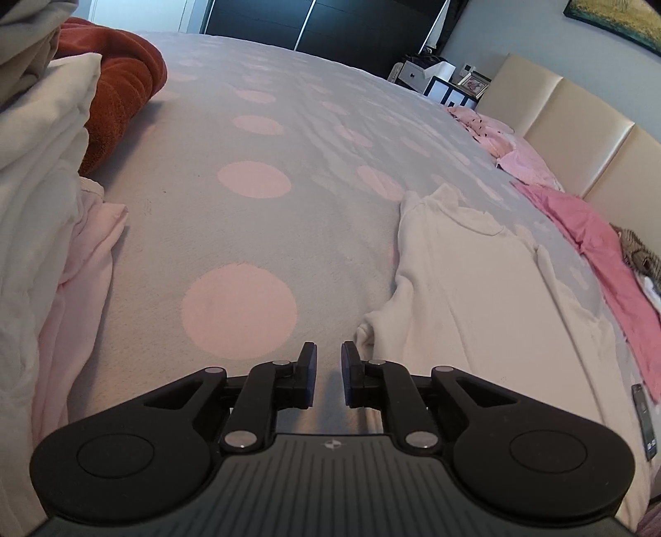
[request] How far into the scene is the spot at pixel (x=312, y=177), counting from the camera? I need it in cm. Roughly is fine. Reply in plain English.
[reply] Relative to the camera, the spot at pixel (x=312, y=177) sits at a depth of 34 cm.
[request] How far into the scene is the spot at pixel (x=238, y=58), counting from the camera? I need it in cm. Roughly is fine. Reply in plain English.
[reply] Relative to the camera, the spot at pixel (x=238, y=58) sits at a depth of 69 cm.
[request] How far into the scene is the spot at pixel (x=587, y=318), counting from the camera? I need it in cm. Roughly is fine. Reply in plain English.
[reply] Relative to the camera, the spot at pixel (x=587, y=318) sits at a depth of 37 cm.
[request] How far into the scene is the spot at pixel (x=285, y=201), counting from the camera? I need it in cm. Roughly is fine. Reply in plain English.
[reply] Relative to the camera, the spot at pixel (x=285, y=201) sits at a depth of 28 cm.
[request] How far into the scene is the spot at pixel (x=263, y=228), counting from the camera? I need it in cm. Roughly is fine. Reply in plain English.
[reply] Relative to the camera, the spot at pixel (x=263, y=228) sits at a depth of 25 cm.
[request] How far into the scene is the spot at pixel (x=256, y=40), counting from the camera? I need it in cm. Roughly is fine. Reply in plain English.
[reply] Relative to the camera, the spot at pixel (x=256, y=40) sits at a depth of 170 cm.
